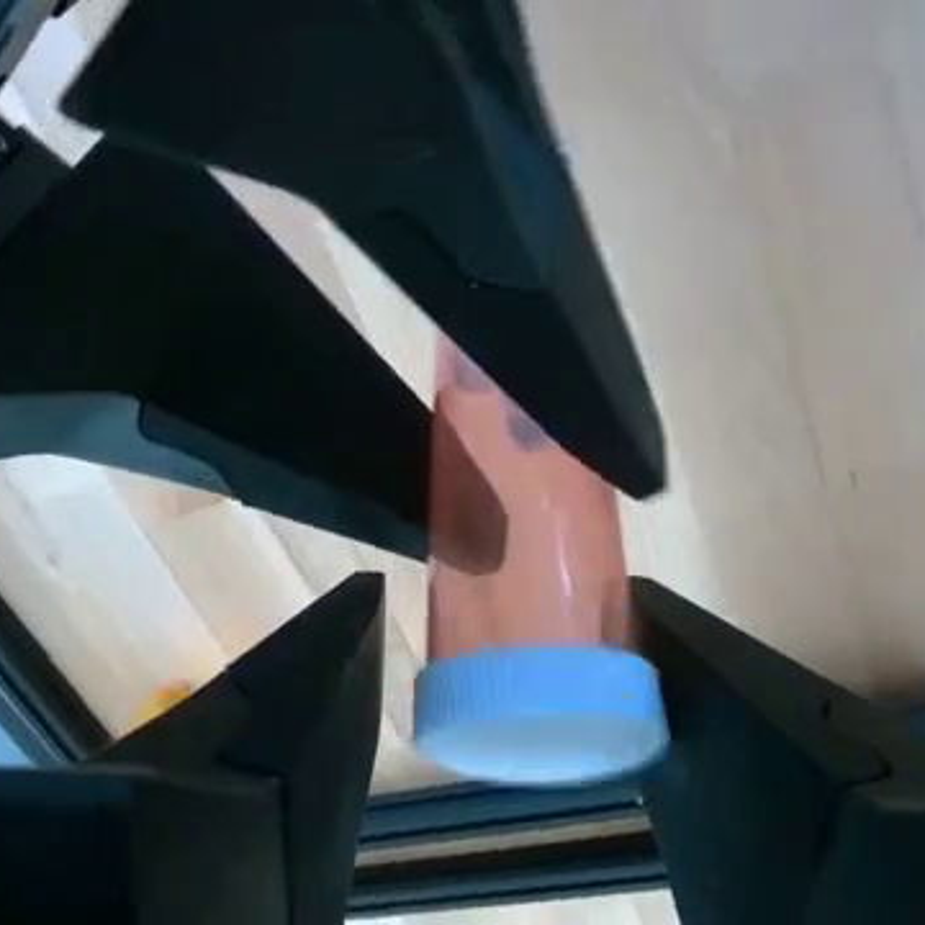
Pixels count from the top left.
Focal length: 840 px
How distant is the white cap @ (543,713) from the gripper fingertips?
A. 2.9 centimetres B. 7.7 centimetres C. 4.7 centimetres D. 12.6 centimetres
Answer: A
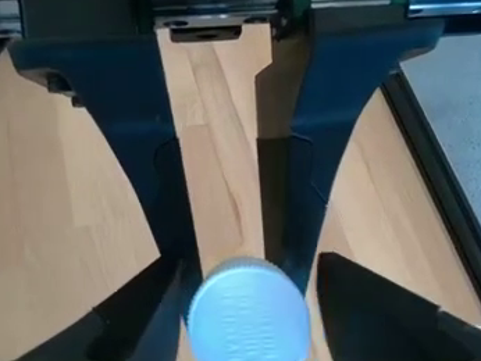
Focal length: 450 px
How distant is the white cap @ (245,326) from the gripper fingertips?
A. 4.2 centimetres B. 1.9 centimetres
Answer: B
